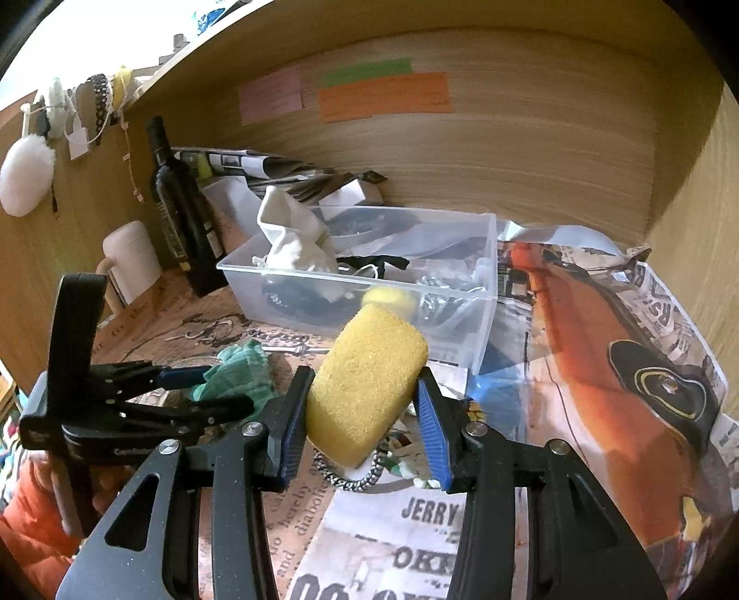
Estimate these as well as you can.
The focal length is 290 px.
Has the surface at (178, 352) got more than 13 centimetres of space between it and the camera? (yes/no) yes
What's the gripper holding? A yellow sponge
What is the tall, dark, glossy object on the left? A bottle
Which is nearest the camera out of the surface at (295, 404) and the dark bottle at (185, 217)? surface at (295, 404)
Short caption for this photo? Robot gripper above a cluttered, newsprint-covered desk
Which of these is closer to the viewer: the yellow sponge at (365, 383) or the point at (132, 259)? yellow sponge
